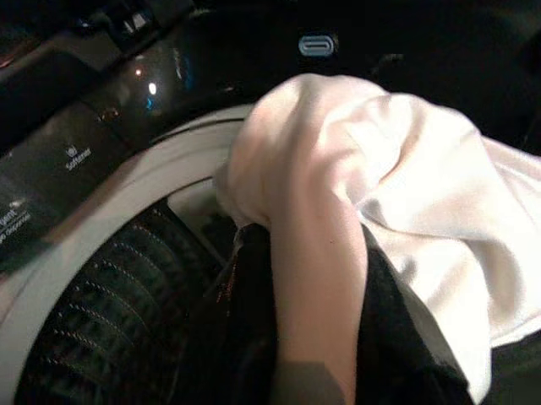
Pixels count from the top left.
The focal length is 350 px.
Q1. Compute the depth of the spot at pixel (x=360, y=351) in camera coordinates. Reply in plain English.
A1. 5.7cm, roughly.

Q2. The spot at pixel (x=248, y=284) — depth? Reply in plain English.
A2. It's about 6.3cm away.

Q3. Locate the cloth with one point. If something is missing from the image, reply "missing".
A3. (x=381, y=186)

